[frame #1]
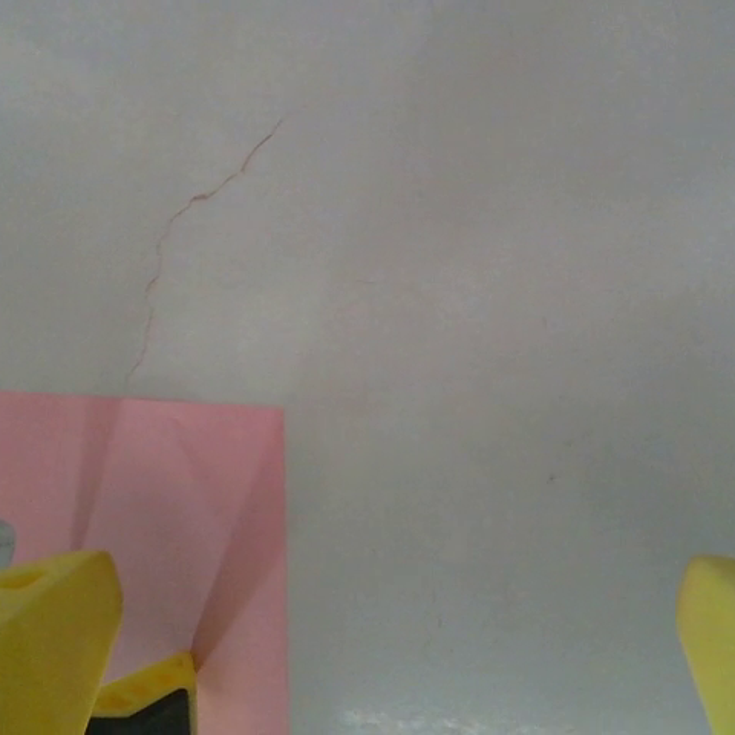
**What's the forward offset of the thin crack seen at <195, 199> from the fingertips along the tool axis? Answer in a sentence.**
The along-axis distance from the fingertips to the thin crack seen at <195, 199> works out to 6.6 inches.

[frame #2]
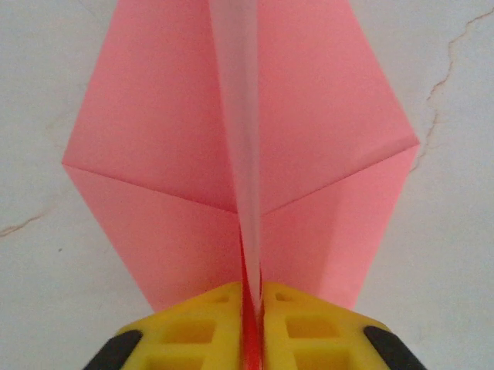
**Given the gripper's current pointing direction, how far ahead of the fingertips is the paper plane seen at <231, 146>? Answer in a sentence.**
Projected onto the approach axis, the distance from the fingertips to the paper plane seen at <231, 146> comes to 1.5 inches.

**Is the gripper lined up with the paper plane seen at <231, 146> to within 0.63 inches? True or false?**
False

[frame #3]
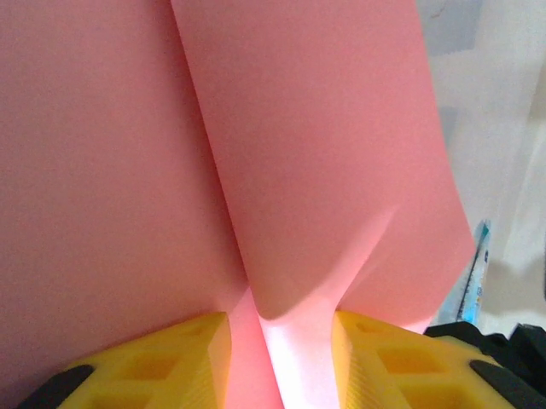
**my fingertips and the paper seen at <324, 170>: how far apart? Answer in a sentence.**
Measured at the fingertips, my distance to the paper seen at <324, 170> is 1.8 inches.

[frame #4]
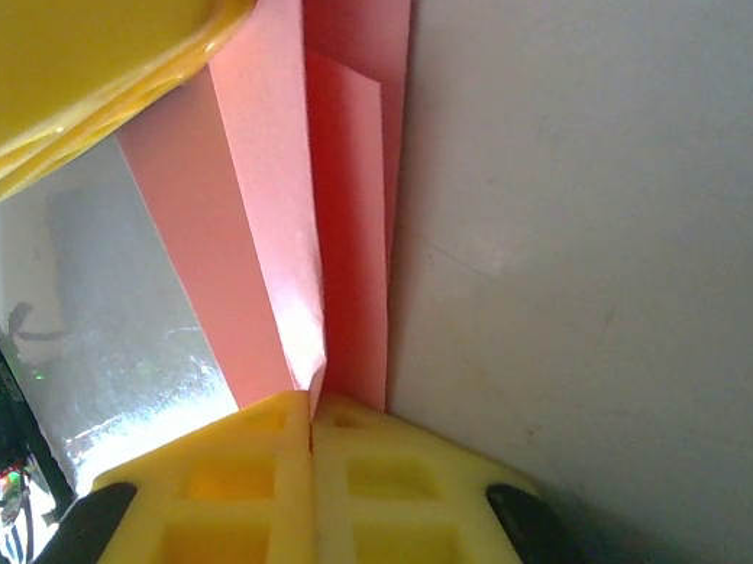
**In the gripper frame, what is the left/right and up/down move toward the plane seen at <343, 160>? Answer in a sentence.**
The alignment correction needed for the plane seen at <343, 160> in the end effector's frame is 0.1 inches to the right and 1.8 inches up.

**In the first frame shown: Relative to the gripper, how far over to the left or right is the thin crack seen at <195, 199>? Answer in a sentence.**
With respect to the gripper tips, the lateral displacement of the thin crack seen at <195, 199> is 3.1 inches to the left.

